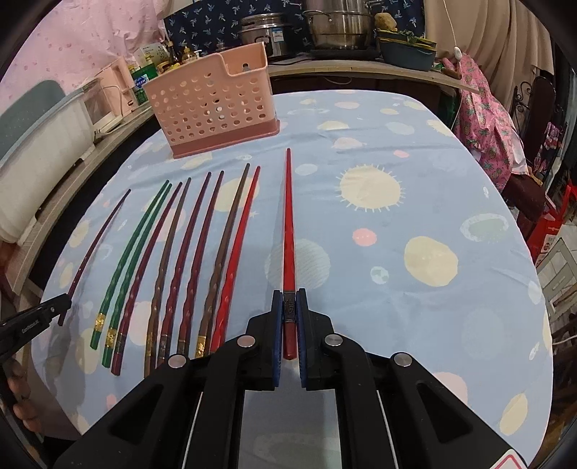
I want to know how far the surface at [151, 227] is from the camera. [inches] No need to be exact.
9 in.

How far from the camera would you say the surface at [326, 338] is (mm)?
69 mm.

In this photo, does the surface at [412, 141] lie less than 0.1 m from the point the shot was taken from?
No.

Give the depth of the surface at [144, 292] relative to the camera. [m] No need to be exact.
0.17 m.

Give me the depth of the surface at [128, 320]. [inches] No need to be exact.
6 in.

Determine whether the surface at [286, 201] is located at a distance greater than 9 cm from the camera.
Yes.

